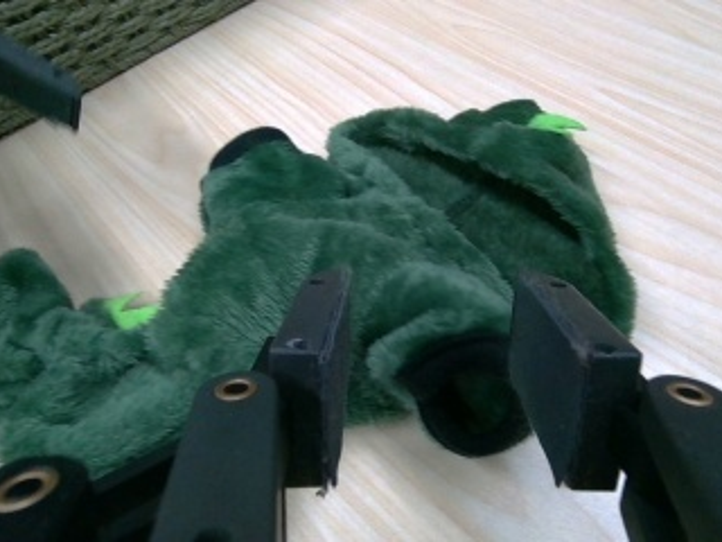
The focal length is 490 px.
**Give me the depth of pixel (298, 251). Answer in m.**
0.160 m.

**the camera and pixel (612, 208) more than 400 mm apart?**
No.

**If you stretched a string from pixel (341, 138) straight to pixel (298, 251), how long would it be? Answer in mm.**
Around 81 mm, point to point.

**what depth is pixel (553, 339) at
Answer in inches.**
3.0 in, roughly.

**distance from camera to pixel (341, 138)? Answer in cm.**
22.0 cm, roughly.

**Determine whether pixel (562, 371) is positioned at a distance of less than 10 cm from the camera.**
Yes.

